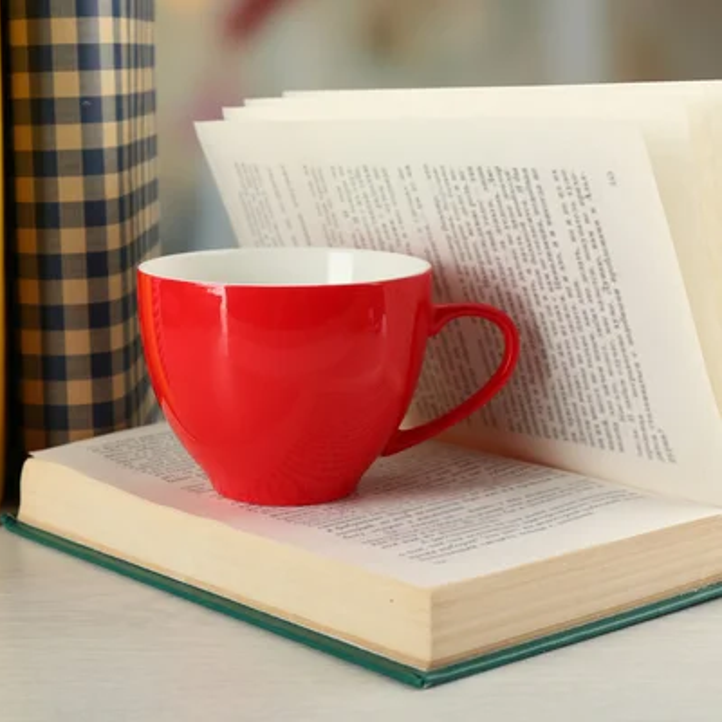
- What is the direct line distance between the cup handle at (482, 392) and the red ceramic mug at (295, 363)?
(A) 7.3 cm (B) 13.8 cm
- (A)
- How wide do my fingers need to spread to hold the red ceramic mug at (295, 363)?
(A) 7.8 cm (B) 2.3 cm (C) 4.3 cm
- (A)
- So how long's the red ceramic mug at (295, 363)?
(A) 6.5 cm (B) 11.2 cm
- (B)
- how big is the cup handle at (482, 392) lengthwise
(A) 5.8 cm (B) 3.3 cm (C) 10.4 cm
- (A)
